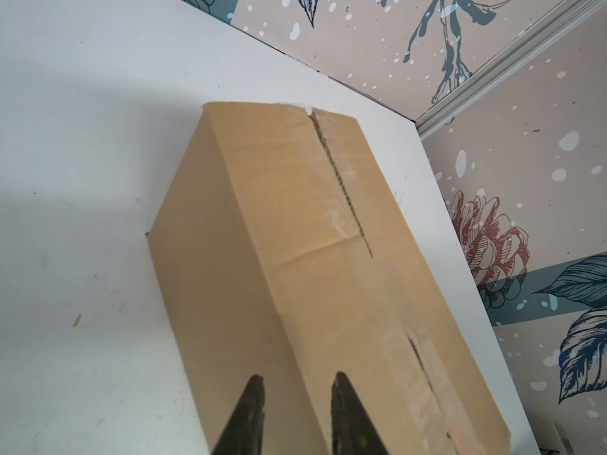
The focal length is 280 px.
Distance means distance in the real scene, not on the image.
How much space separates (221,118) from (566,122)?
715 mm

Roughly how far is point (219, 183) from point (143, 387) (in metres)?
0.174

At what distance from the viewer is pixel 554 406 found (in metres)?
0.551

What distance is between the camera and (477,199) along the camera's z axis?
68.6cm

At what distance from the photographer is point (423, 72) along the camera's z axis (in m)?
0.665

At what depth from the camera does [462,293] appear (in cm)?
55.9

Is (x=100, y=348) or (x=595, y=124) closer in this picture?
(x=100, y=348)

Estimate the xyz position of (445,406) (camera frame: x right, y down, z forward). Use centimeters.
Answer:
(7.7, 9.0, 15.4)

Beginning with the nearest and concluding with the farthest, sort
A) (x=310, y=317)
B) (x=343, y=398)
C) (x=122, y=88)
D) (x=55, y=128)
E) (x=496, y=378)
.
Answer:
1. (x=343, y=398)
2. (x=310, y=317)
3. (x=55, y=128)
4. (x=122, y=88)
5. (x=496, y=378)

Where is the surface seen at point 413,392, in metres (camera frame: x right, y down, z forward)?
(0.056, 0.078, 0.144)

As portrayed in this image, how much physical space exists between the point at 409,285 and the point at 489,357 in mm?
486

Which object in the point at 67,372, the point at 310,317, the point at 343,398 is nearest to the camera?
the point at 343,398

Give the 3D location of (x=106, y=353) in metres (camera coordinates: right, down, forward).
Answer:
(-0.148, 0.088, 0.208)

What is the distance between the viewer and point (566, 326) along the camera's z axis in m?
0.543

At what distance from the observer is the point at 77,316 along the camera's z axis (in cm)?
20.5

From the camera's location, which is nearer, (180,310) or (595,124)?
(180,310)

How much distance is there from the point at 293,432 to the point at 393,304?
80 mm

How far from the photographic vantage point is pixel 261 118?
15.5 cm

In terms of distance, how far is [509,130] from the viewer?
0.642 metres

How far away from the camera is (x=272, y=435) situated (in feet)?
0.457

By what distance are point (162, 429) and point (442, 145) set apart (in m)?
0.818

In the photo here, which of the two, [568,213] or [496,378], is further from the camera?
[568,213]

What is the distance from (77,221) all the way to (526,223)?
2.494ft
